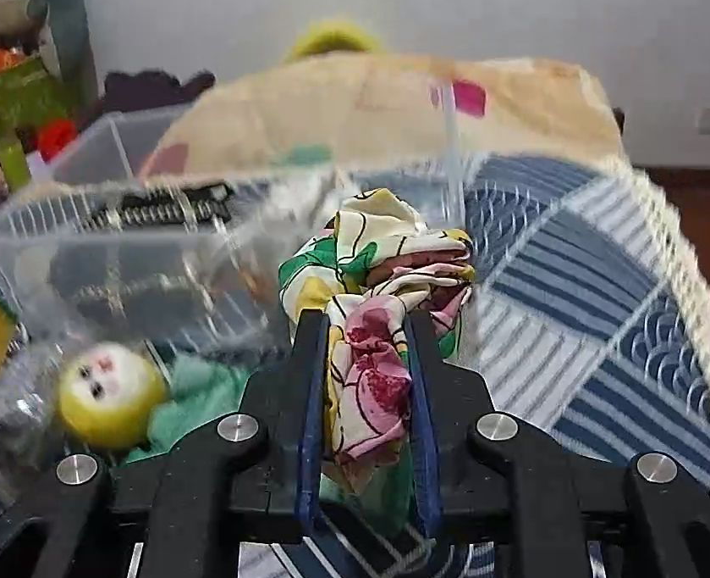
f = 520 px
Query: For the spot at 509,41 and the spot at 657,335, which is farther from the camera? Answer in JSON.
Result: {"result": "spot at 509,41"}
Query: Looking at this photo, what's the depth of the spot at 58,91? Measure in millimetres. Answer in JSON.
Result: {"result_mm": 1501}
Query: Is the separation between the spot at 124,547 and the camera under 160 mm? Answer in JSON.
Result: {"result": true}
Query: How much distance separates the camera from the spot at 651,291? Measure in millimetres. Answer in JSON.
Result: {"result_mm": 229}
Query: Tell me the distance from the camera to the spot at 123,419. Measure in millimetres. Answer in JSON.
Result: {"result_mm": 198}
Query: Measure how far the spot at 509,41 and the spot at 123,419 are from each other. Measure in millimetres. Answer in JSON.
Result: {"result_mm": 1551}
